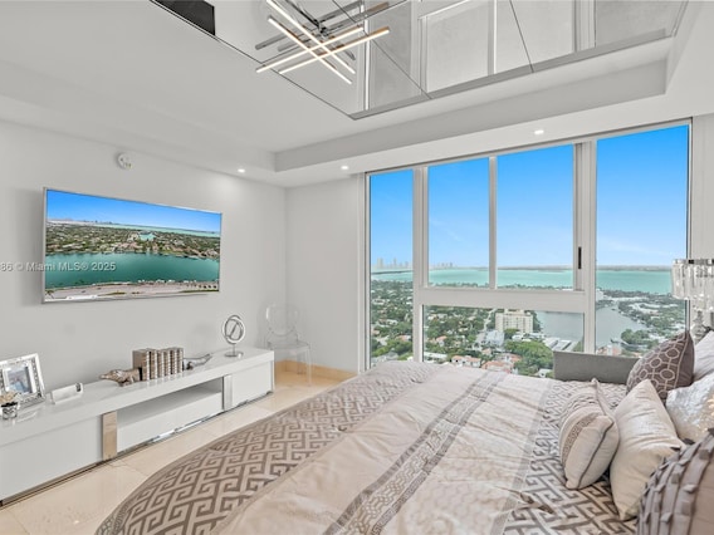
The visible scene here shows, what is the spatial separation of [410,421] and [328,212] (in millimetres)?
3257

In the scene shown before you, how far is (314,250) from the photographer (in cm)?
464

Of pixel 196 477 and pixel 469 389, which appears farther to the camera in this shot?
pixel 469 389

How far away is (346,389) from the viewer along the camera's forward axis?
2.02m

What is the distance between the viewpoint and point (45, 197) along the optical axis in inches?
104

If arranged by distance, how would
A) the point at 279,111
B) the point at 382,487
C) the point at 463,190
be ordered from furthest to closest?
1. the point at 463,190
2. the point at 279,111
3. the point at 382,487

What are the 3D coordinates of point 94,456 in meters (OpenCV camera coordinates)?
(-1.76, 1.27, 2.49)

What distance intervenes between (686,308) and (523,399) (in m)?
2.02

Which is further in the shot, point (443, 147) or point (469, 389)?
point (443, 147)

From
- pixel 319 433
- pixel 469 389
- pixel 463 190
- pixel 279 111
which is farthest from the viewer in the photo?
pixel 463 190

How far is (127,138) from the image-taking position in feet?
9.96

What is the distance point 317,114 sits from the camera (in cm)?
310

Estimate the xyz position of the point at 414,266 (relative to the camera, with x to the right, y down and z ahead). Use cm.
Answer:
(63, -1, 412)

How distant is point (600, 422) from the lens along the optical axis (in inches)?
47.1

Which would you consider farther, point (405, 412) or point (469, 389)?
point (469, 389)

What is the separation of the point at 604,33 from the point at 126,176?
3.53m

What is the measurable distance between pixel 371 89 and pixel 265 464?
2.06 m

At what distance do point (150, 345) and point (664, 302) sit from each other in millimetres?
4395

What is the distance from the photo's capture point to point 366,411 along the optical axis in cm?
172

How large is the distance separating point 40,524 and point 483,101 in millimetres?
3811

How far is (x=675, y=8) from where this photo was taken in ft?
5.09

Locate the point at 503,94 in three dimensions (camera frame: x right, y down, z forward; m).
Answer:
(1.06, -1.25, 2.68)

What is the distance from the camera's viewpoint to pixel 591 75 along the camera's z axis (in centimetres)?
243
